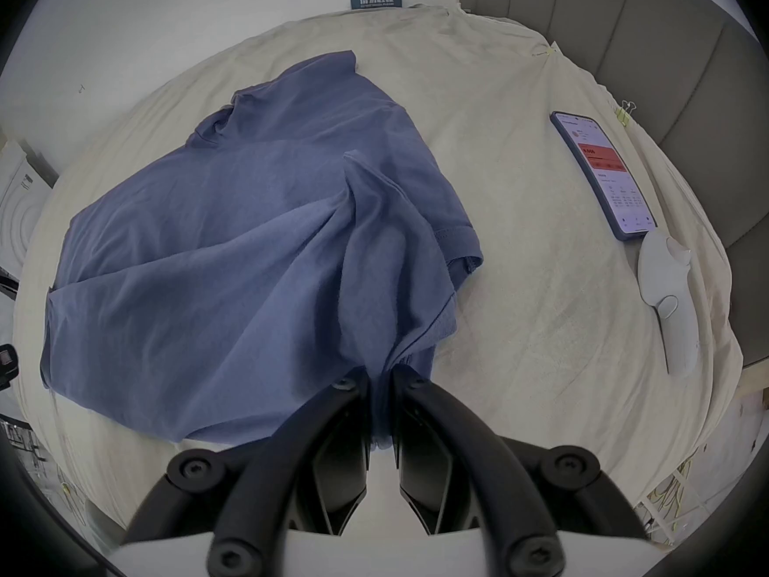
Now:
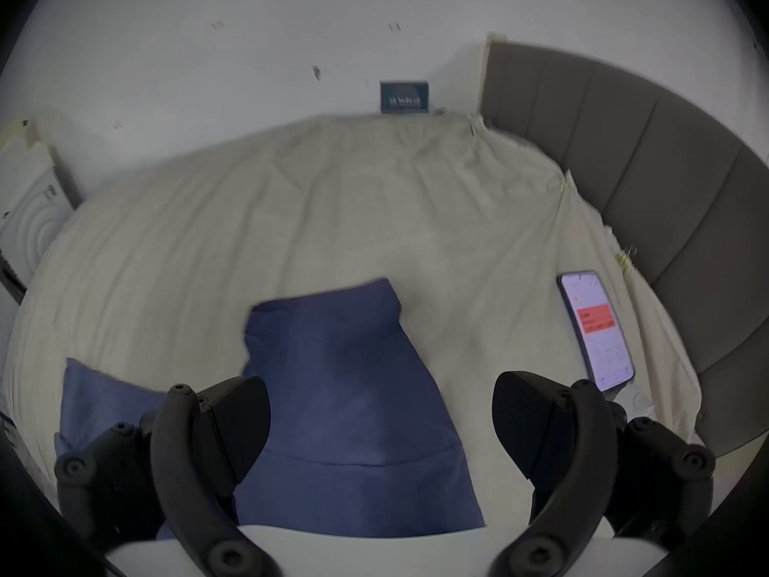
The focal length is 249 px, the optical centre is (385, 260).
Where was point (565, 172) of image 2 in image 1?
[551, 42]
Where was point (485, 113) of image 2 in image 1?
[463, 2]
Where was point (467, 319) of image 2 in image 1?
[448, 134]
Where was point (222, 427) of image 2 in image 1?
on the gripper
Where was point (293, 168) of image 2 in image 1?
[256, 58]
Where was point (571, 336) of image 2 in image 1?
[576, 166]
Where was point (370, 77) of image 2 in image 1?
out of view
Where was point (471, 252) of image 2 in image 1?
[448, 85]
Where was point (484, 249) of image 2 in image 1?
[463, 84]
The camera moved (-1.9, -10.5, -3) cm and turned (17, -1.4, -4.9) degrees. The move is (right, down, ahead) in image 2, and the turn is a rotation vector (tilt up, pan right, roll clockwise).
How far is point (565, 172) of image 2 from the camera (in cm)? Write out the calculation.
Same point in image 1: (551, 42)
Lens distortion: too large to triangulate
Depth ~ 40.1 cm
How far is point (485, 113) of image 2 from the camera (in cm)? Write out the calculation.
Same point in image 1: (463, 2)
Lens distortion: too large to triangulate
Depth ~ 68.8 cm
